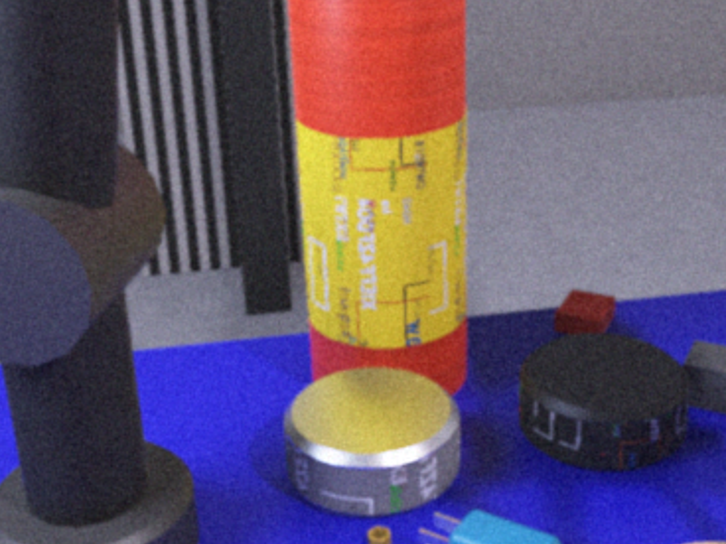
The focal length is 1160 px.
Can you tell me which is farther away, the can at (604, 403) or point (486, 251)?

Point (486, 251)

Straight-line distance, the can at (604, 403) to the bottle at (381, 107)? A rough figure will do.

178mm

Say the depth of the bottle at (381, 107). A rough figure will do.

551mm

